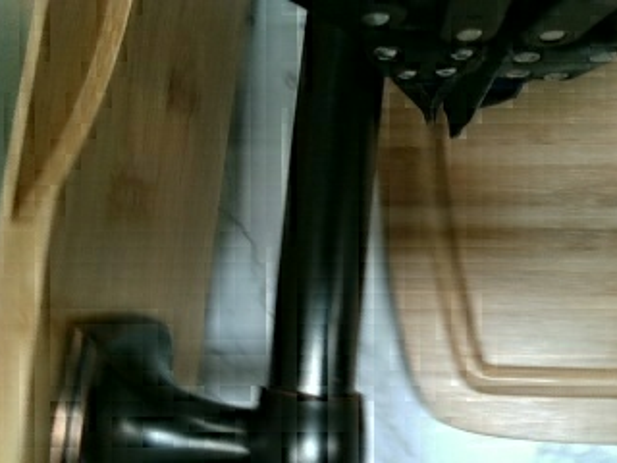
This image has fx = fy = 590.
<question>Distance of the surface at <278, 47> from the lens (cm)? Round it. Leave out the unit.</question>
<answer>24</answer>
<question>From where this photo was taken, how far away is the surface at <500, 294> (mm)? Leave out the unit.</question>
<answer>204</answer>
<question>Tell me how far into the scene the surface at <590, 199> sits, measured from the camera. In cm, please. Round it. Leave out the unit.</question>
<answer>20</answer>
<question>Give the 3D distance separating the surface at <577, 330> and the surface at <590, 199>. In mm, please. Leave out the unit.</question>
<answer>45</answer>
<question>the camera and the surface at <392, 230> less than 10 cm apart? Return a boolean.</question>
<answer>false</answer>
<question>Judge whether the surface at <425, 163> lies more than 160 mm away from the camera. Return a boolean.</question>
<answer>true</answer>
